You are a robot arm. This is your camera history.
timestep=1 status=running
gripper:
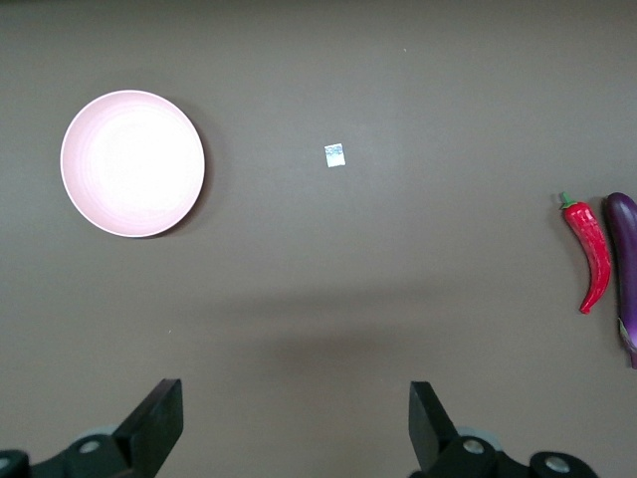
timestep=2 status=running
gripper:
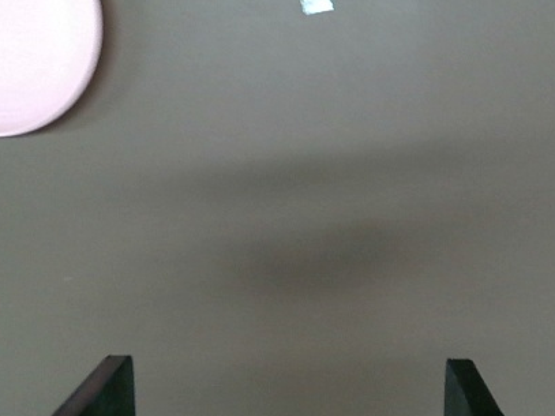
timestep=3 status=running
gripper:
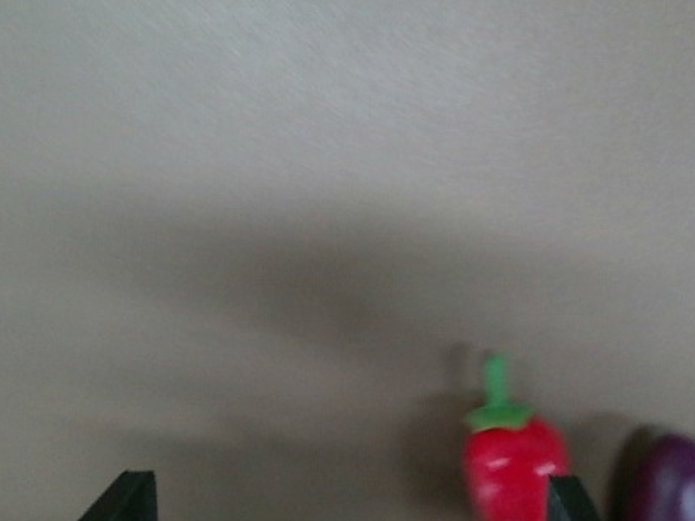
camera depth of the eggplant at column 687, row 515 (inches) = 7.8
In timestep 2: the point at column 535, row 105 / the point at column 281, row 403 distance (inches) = 14.7
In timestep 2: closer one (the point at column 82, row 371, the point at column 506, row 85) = point at column 506, row 85
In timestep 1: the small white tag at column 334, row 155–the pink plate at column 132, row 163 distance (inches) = 11.2
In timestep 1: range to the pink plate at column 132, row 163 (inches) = 21.3
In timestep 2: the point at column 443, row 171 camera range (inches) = 18.4
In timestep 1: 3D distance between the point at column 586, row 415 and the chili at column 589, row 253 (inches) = 9.5
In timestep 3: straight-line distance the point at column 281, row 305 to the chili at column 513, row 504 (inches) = 3.8
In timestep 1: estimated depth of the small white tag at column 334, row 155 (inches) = 21.3
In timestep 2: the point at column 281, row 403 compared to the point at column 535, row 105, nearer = point at column 535, row 105
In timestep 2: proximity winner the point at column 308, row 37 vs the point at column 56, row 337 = point at column 308, row 37
